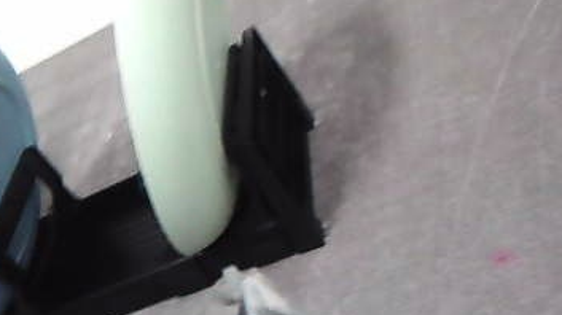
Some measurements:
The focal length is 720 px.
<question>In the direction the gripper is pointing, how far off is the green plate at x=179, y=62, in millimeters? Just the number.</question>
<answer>181</answer>
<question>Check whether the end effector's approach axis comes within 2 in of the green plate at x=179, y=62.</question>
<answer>Yes.</answer>
